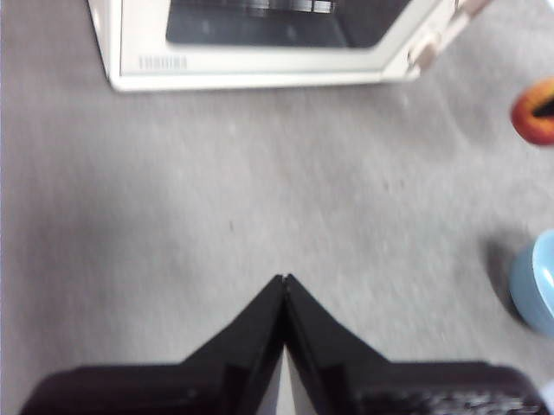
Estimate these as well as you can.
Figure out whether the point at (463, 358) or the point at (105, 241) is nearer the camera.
I'd say the point at (105, 241).
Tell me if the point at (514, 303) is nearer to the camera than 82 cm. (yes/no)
yes
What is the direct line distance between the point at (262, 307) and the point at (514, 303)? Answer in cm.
Around 41.9 cm.
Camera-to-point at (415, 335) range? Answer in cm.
38.2 cm.
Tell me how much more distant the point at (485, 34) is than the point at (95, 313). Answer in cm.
38.7 cm behind.
